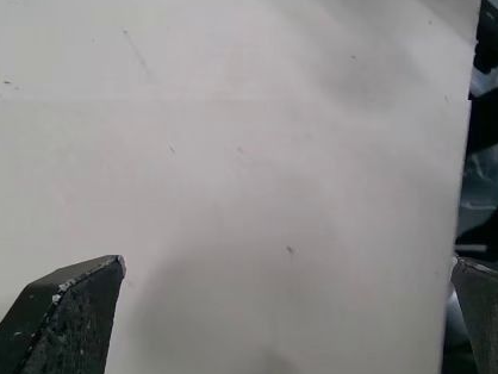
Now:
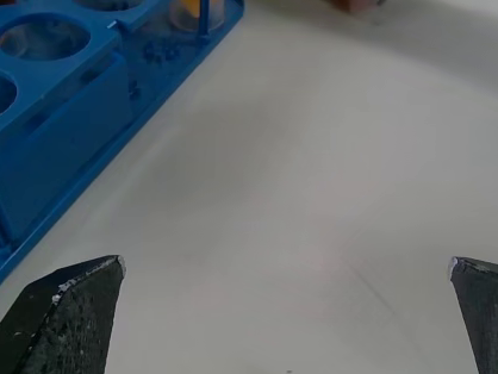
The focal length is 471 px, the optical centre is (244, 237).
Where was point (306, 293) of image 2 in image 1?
[66, 47]
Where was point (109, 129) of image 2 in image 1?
out of view
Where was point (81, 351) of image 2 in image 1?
on the gripper
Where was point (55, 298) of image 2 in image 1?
on the gripper
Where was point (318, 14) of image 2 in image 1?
out of view
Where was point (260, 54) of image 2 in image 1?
out of view
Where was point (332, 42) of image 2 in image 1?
out of view
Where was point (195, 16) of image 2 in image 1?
out of view
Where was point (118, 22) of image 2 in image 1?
out of view
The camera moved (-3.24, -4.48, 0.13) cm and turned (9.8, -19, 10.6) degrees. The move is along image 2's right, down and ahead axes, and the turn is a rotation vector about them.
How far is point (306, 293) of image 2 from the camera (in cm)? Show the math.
Same point in image 1: (66, 47)
Lens distortion: small
Without the rotation = (66, 47) rotated by (-9.8, 19, -10.6) degrees = (213, 163)
Disparity in y = 163 − 293 = -130 px
Pixels from centre = 163 − 237 = -74 px
Depth = (focal length × move down − pixels from centre × move ahead) ÷ disparity = (471 × (-4.48) − (-74) × 0.13) ÷ (-130) = (-2110.08 − (-9.62)) ÷ (-130) = -2100.46 ÷ (-130) = 16.2 cm
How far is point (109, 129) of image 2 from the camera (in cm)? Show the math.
Same point in image 1: out of view, so can't triangulate
Depth by eye ≈ 17.9 cm
